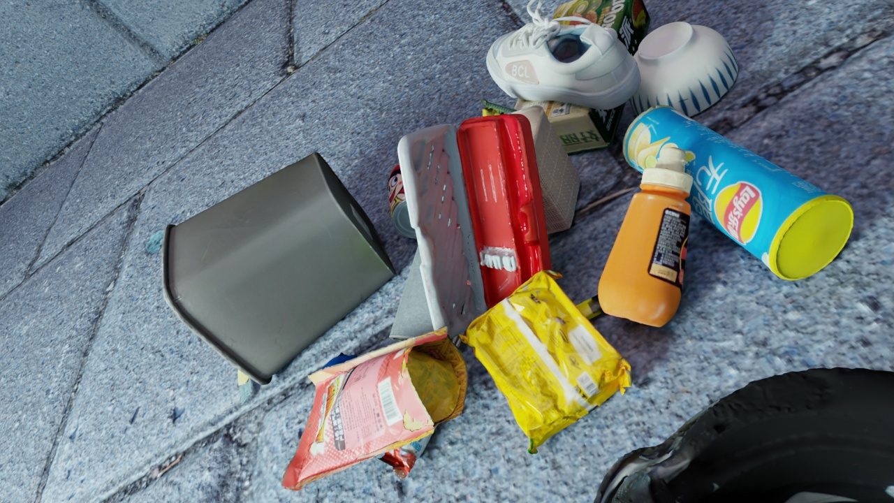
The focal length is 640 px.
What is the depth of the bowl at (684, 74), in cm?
69.5
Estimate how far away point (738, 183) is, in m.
0.52
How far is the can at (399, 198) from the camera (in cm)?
82.9
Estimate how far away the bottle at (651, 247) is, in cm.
53.8
